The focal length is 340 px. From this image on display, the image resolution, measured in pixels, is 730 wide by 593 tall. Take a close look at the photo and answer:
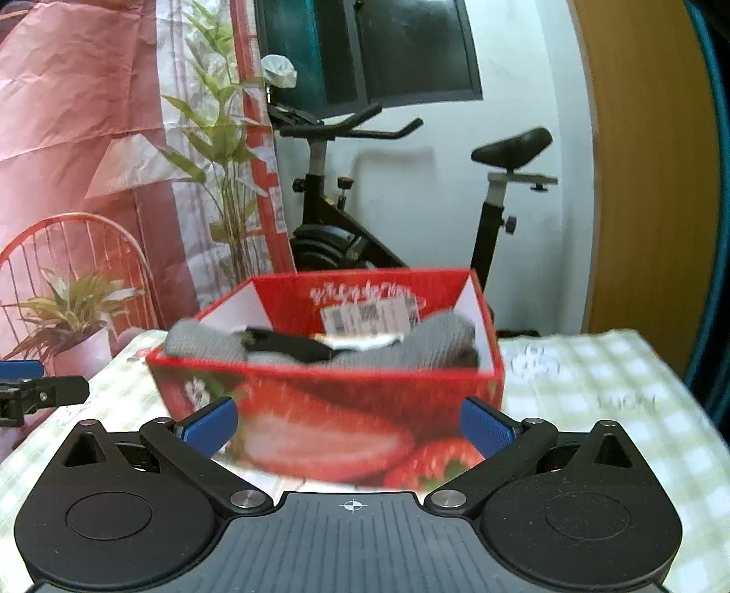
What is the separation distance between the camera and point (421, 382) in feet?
0.705

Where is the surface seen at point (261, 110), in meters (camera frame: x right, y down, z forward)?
(-0.270, -0.640, 0.882)

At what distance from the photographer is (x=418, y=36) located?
103.8 centimetres

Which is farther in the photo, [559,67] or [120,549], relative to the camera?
[559,67]

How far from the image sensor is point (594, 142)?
462mm

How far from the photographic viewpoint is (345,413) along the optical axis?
0.242 metres

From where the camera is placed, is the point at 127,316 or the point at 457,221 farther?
the point at 457,221

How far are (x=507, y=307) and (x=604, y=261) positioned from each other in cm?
75.8

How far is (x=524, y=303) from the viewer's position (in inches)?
48.06

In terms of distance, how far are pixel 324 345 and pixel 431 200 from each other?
107.2cm

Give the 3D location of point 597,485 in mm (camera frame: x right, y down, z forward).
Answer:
(52, 35, 50)

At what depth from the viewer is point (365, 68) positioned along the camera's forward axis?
1.195 meters

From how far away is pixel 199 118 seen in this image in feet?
2.318

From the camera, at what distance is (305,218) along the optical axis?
116.7 centimetres

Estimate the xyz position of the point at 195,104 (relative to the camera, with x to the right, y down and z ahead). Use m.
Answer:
(-0.394, -0.550, 0.684)

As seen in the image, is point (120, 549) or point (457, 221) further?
point (457, 221)

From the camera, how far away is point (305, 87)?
1.385 meters

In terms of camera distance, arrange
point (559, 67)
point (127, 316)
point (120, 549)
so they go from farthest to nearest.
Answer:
1. point (559, 67)
2. point (127, 316)
3. point (120, 549)

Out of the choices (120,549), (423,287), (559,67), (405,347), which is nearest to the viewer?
(120,549)

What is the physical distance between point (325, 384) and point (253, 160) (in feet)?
2.900

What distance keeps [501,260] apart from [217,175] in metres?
1.020

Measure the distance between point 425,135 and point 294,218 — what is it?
592mm

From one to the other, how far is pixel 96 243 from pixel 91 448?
0.673 metres
